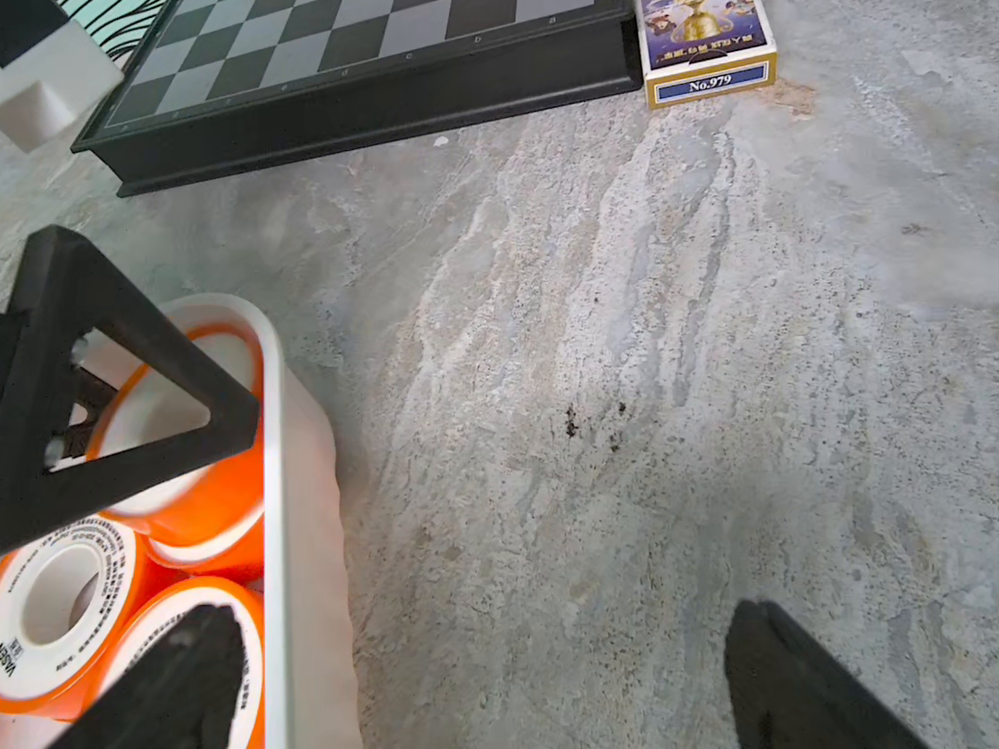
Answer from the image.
**Question:** is the robot hand on the right or left of the orange-rimmed sealing tape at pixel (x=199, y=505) in this shot?
**Answer:** right

**Question:** Which horizontal side of the robot's hand does the orange-rimmed white-faced spool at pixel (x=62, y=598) occupy in the photo?
**Answer:** left

